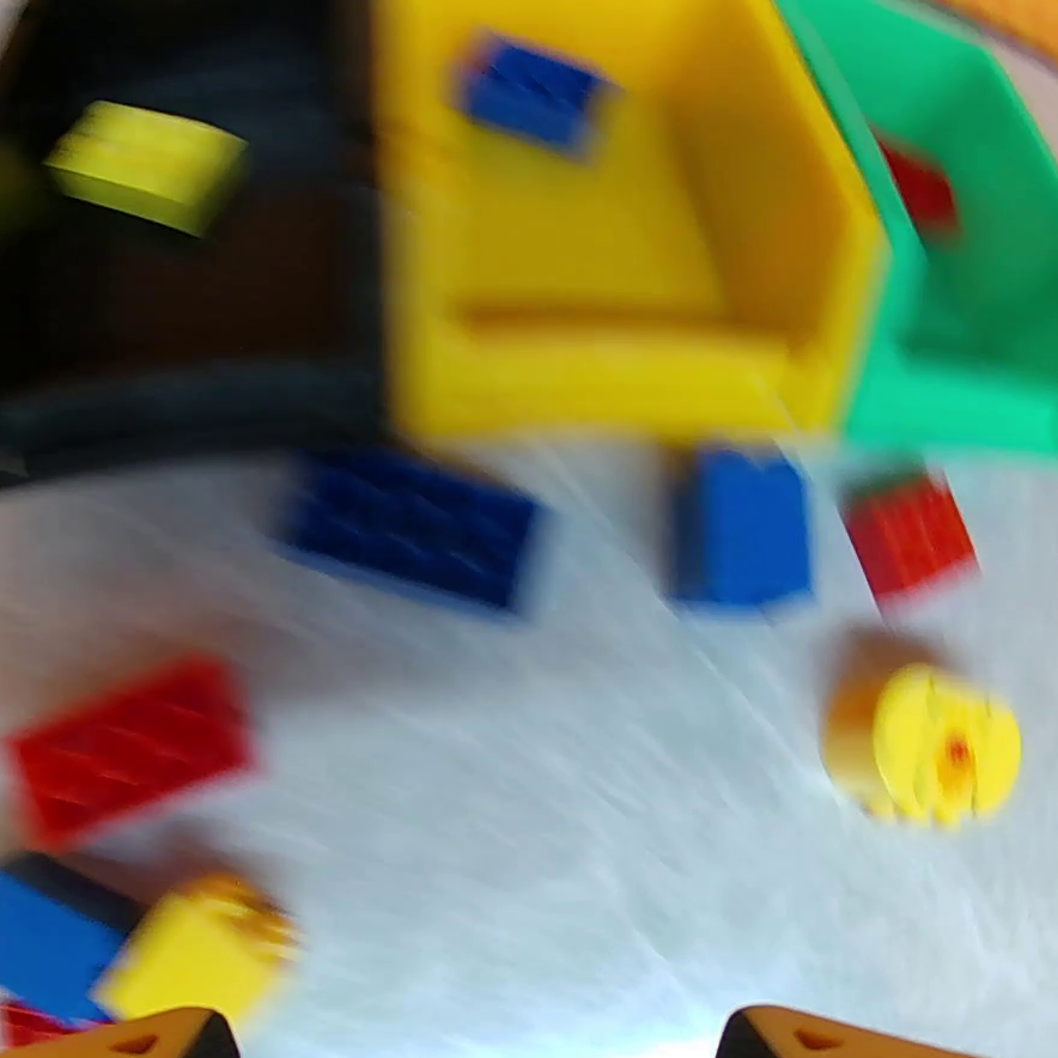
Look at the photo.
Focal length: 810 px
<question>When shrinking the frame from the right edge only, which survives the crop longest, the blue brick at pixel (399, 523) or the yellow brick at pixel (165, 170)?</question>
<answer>The yellow brick.</answer>
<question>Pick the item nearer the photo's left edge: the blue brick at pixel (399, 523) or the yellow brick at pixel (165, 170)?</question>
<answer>The yellow brick.</answer>
